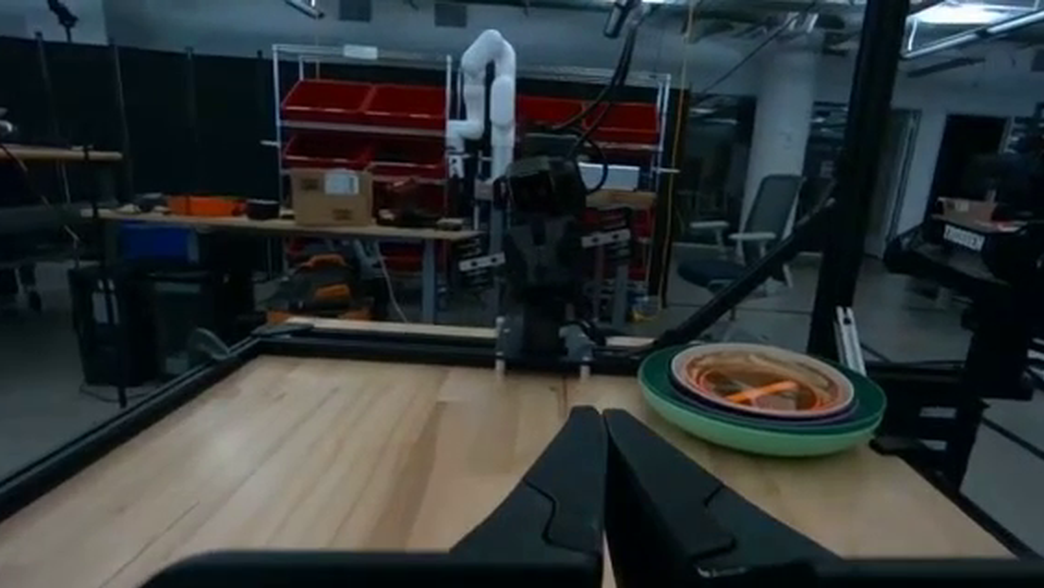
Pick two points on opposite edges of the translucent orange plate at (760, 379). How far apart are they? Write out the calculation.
Real size ≈ 18.6 cm
Edges: (671, 368), (852, 394)
Size in pixels = √((852 - 671)² + (394 - 368)²) = 183 px
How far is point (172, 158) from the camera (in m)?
3.698
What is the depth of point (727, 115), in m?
4.835
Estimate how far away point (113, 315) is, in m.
2.970
